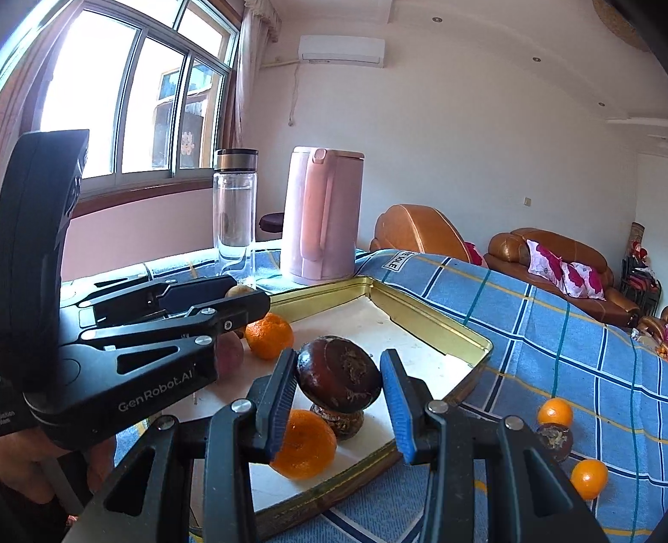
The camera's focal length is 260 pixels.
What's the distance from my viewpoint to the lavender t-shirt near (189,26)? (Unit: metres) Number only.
not in this picture

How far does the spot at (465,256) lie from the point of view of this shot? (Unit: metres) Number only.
1.16

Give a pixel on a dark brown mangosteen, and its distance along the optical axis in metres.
(339,374), 0.10 m

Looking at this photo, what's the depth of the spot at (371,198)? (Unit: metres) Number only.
2.39

